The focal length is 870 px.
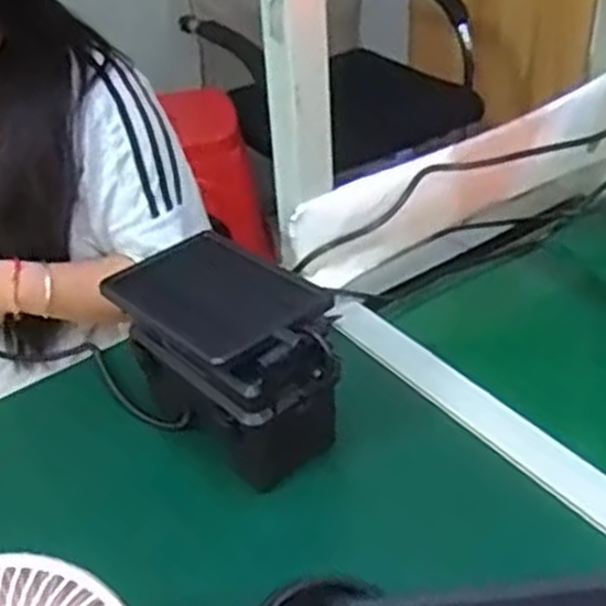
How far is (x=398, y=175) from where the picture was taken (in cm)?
86.2

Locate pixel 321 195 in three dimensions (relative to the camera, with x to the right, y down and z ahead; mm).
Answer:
(17, -102, 836)

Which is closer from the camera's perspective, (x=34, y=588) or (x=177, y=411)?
(x=34, y=588)

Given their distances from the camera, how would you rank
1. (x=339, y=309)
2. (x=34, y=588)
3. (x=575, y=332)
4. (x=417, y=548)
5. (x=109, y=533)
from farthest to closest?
(x=575, y=332)
(x=339, y=309)
(x=109, y=533)
(x=417, y=548)
(x=34, y=588)

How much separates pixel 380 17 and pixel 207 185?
0.72 metres

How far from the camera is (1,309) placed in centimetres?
87.8

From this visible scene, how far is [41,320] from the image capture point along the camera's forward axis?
0.92 metres

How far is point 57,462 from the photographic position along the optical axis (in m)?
0.79

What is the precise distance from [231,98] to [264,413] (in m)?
1.35

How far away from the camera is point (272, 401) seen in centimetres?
63.2

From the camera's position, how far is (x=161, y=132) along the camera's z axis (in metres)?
0.94

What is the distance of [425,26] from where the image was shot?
2341 millimetres

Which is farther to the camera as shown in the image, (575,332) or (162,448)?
(575,332)

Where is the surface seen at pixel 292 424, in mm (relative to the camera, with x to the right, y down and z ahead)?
(-8, 93, 660)

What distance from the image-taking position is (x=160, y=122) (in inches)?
37.21

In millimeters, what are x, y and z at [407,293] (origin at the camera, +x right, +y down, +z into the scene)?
(113, -10, 964)

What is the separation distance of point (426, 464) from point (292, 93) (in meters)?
0.34

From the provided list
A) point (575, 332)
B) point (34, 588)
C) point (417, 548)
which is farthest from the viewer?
point (575, 332)

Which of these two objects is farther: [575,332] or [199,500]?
[575,332]

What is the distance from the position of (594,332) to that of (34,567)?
831 mm

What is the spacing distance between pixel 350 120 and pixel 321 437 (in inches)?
58.25

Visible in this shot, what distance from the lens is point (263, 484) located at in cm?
69.0

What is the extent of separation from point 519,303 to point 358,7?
122.7 cm
